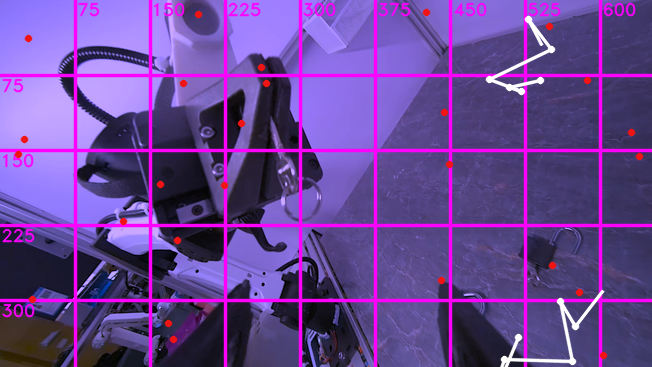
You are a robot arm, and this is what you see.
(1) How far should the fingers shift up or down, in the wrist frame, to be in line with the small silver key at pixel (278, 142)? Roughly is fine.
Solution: 4cm up
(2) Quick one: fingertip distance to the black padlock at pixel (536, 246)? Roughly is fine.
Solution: 35cm
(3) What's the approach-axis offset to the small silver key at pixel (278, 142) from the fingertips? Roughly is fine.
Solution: 4cm
